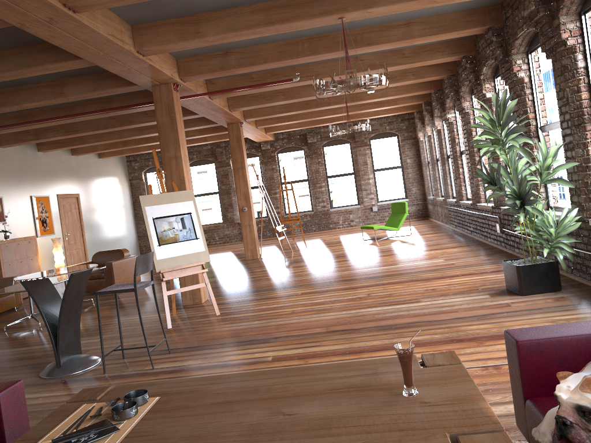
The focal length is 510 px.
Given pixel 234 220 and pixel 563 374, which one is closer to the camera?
pixel 563 374

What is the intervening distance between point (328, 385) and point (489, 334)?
2.51m

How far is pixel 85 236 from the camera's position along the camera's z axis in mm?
13485

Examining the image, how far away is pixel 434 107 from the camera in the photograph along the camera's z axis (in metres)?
12.0

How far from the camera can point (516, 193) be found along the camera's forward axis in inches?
199

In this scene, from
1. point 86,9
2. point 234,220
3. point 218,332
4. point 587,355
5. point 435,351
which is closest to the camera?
point 587,355

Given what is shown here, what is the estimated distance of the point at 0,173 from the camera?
10564 millimetres

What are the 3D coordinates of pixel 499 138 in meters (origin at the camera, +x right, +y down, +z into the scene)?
(2.05, -0.60, 5.15)

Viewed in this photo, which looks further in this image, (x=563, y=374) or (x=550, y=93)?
(x=550, y=93)

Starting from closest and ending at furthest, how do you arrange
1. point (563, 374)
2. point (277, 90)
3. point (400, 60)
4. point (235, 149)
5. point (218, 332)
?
point (563, 374) < point (218, 332) < point (400, 60) < point (277, 90) < point (235, 149)

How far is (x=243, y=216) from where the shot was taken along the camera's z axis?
11456 millimetres

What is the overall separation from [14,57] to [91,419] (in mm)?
4987

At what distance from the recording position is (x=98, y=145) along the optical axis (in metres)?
13.3

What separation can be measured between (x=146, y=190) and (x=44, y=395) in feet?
43.3

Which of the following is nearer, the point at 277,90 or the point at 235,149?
the point at 277,90

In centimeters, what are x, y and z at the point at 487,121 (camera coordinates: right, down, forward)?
(187, -74, 498)

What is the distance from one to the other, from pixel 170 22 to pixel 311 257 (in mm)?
6007

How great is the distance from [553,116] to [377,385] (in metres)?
5.14

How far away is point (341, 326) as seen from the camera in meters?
4.95

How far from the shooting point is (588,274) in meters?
5.21

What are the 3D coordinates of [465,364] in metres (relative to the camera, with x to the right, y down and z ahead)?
(1.17, 1.15, 3.53)

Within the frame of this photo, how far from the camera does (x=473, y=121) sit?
936cm

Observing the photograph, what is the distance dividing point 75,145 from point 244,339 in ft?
28.4
